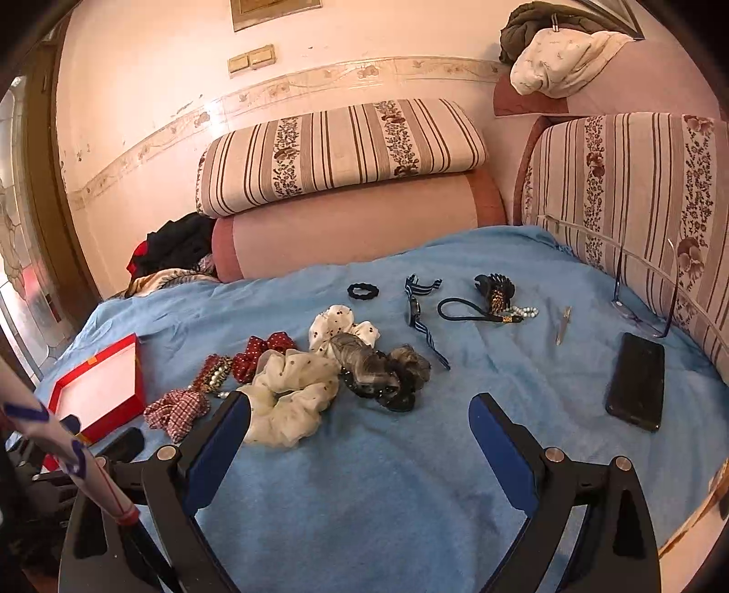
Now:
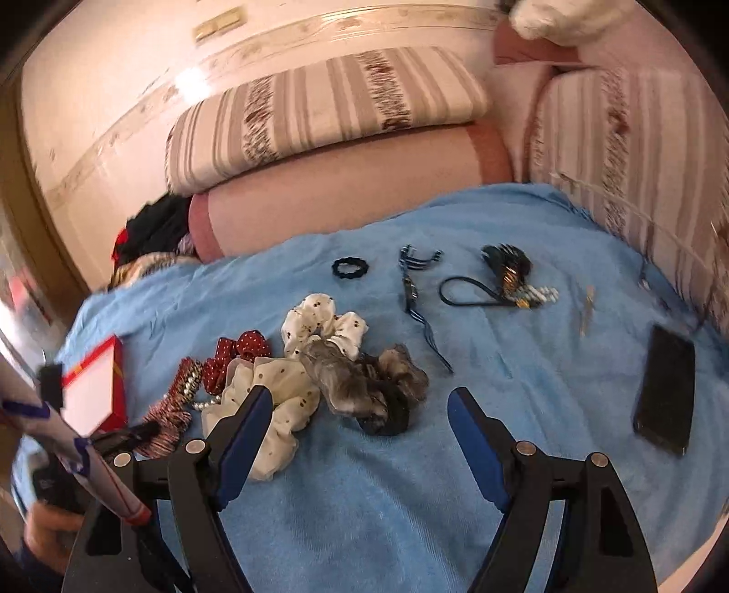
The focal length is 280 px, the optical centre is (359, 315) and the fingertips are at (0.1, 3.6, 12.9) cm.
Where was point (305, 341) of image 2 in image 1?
[329, 340]
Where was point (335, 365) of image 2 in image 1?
[359, 349]
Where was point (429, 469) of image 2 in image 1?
[431, 440]
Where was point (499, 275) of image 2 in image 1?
[488, 298]
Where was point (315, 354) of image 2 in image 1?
[342, 343]
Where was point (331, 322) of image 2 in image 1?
[350, 328]
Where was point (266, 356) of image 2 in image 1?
[296, 349]
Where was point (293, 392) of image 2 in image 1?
[317, 379]
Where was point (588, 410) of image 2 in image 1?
[564, 398]
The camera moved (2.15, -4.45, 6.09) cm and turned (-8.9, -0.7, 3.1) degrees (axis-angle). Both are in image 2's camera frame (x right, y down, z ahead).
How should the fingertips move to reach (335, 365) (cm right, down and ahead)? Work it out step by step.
In image 1: (359, 349)
Lens distortion: small
With the camera's turn undone = (359, 349) rotated by (8.9, 0.7, -3.1) degrees = (363, 305)
Parallax in y = 305 - 365 = -60 px
Pixels from centre = 305 - 315 = -10 px
Depth = (focal length × move down - pixels from centre × move ahead) / parallax = (280 × (-4.45) - (-10) × 6.09) / (-60) = (-1246 - (-60.9)) / (-60) = -1185.1 / (-60) = 19.8 cm
Right of the camera = (x - centre x) × depth / focal length = (335 - 359) × 19.8 / 280 = -1.7 cm
Down from the camera = (y - centre y) × depth / focal length = (365 - 315) × 19.8 / 280 = 3.5 cm
From the fingertips = (right, down, depth) - fingertips = (-1.7, 3.5, 19.8) - (0.1, 3.6, 12.9) = (-1.8, -0.1, 6.9) cm
Would closing now pinch that exact spot? no
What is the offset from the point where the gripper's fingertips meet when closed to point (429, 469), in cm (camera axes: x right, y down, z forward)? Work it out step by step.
In image 1: (431, 440)
Lens distortion: too large to triangulate
Estimated depth ≈ 18.5 cm
Right of the camera ≈ 5.3 cm
Down from the camera ≈ 11.7 cm
From the fingertips = (right, down, depth) - fingertips = (5.3, 11.7, 18.5) - (0.1, 3.6, 12.9) = (5.2, 8.1, 5.6) cm
Would closing now pinch that exact spot? no
